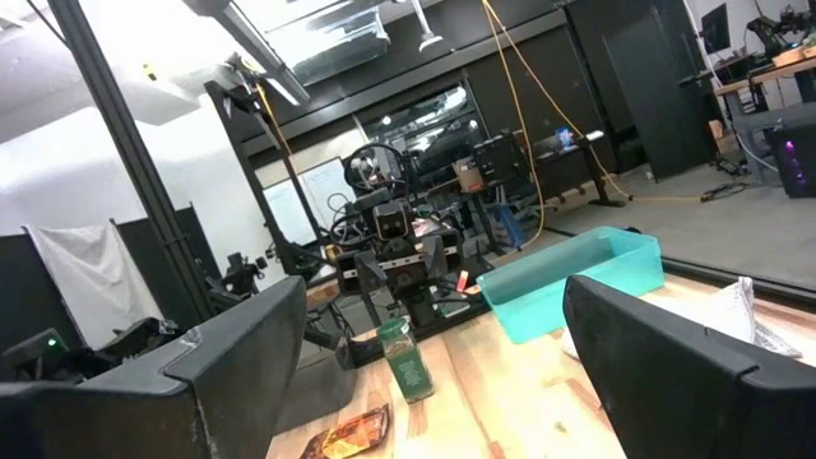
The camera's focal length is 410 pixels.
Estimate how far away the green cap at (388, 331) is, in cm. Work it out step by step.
Real span ~ 4.5 cm
Edge pixels: (378, 337), (407, 322)
Apparent span = sqrt((407 - 378)**2 + (337 - 322)**2) = 33 px
Distance from the camera = focal length * real span / apparent span = 410 * 4.5 / 33 = 55.9 cm
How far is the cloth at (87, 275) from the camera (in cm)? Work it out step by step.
Real span ~ 50.9 cm
Edge pixels: (60, 290), (128, 255)
Apparent span = sqrt((128 - 60)**2 + (290 - 255)**2) = 76 px
Distance from the camera = focal length * real span / apparent span = 410 * 50.9 / 76 = 274.6 cm
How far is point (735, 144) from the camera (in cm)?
427.0
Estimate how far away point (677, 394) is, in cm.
6.9
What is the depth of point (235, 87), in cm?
374.2
